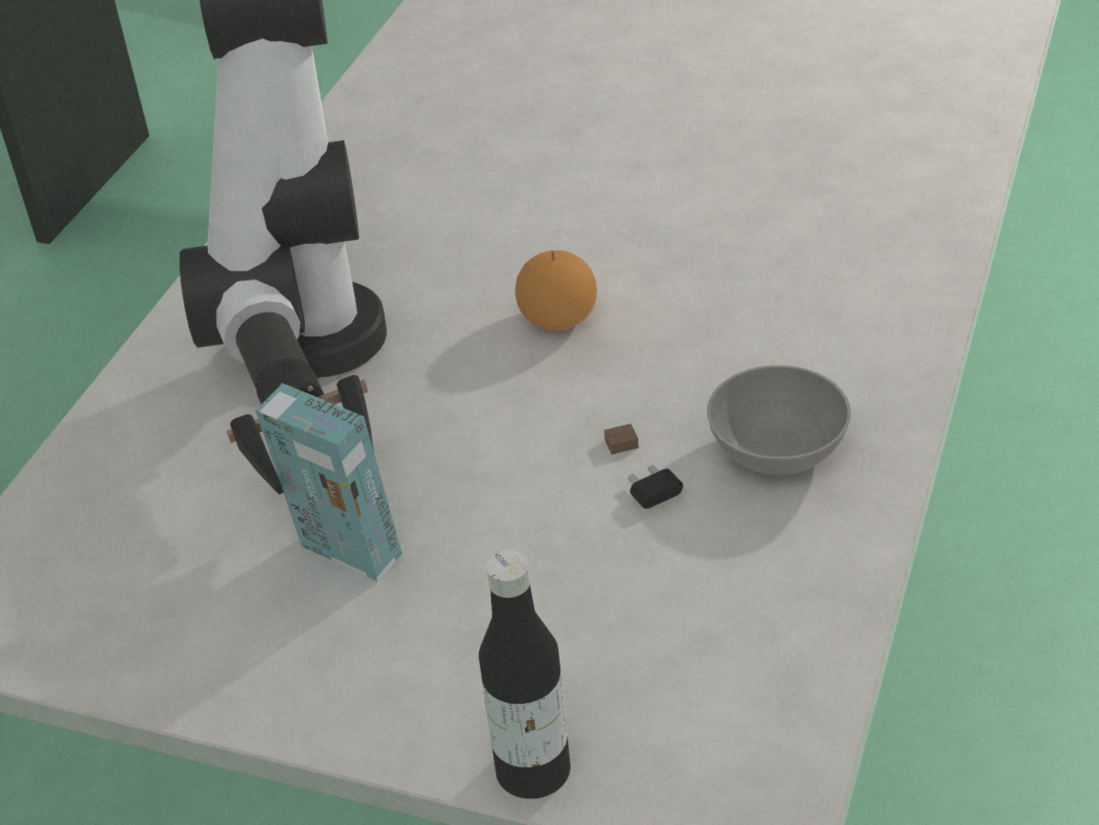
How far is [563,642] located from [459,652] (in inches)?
3.52

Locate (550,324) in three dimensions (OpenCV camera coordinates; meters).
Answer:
(0.001, -0.089, 1.791)

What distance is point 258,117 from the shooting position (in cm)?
163.9

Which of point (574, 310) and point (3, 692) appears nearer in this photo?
point (3, 692)

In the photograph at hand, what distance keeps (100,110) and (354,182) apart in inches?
67.52

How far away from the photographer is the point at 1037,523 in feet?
8.951

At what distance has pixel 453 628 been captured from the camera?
152.1cm

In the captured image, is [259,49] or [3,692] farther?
[259,49]

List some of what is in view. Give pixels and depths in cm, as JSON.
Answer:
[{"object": "box", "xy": [330, 480], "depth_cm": 149.2}, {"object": "block", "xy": [621, 438], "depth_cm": 167.1}]

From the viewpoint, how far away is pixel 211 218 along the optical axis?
1692 millimetres

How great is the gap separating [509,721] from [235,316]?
54.1 centimetres

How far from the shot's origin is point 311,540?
1589mm

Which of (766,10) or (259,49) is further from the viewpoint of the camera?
(766,10)

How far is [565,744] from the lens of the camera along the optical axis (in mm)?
1367

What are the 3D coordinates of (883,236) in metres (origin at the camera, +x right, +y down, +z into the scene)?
(0.362, -0.191, 1.908)

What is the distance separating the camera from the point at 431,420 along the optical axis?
1.731 metres

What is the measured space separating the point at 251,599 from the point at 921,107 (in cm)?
103.3

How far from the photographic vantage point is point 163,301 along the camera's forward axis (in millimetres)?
1913
